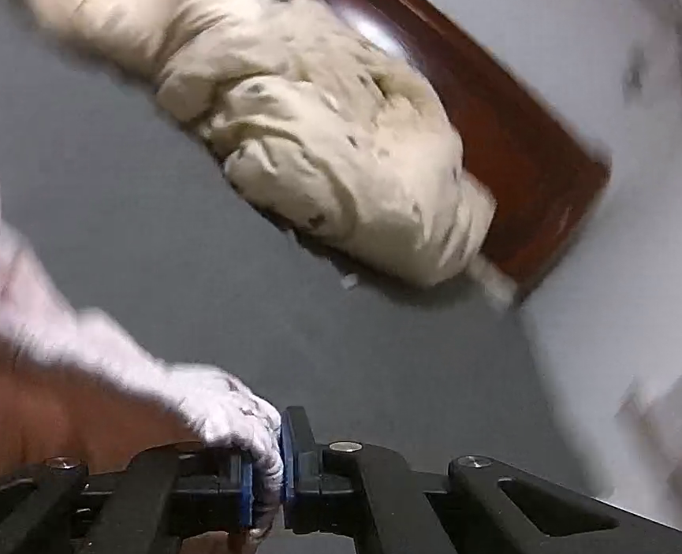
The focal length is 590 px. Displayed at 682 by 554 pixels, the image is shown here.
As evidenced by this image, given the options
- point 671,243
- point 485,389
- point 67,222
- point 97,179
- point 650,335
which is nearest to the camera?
point 67,222

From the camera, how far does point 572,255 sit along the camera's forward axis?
1980 millimetres

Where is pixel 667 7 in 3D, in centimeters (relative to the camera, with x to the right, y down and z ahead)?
(124.9, -98.5, 178.2)

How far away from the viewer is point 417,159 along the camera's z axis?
38.04 inches

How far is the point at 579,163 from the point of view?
1967 millimetres

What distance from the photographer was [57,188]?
0.428 metres

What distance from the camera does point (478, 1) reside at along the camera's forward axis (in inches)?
77.24

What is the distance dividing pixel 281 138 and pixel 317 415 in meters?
0.421

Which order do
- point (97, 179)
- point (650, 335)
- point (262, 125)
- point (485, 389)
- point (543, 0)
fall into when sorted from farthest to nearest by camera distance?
point (543, 0), point (650, 335), point (485, 389), point (262, 125), point (97, 179)

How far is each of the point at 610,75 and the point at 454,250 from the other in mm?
1405

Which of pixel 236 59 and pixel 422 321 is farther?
pixel 422 321

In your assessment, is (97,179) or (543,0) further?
(543,0)

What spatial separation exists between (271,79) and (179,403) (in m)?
0.759

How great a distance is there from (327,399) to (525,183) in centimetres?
168.7

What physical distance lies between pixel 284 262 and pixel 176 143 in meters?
0.221

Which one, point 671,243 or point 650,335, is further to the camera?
point 671,243

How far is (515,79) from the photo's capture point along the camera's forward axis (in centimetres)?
194.4

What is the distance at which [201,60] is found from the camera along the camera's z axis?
30.53 inches

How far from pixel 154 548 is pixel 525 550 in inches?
1.81

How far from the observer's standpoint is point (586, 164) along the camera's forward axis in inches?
77.40

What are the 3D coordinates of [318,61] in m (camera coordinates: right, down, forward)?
(-0.033, -0.386, 1.003)

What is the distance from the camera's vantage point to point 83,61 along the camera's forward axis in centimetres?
72.3

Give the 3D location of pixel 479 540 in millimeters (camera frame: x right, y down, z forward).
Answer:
(21, 37, 76)
